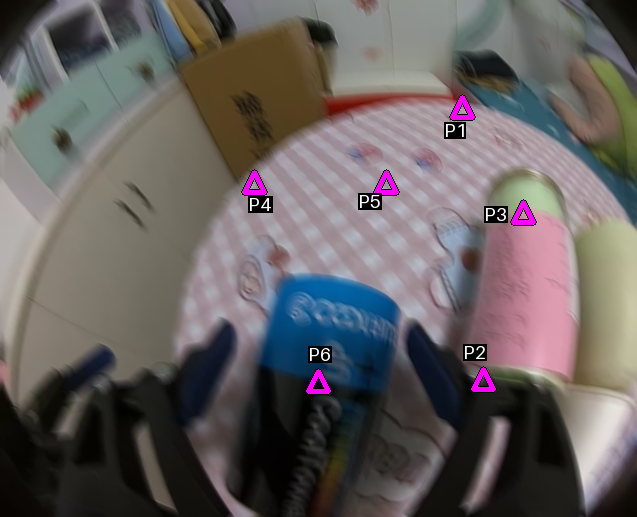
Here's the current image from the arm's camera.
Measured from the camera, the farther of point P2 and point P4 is point P4.
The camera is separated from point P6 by 82 mm.
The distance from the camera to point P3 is 103 mm.
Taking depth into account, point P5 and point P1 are 225 mm apart.
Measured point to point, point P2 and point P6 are 61 mm apart.
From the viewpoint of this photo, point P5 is 213 mm away.
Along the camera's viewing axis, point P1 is 268 mm out.
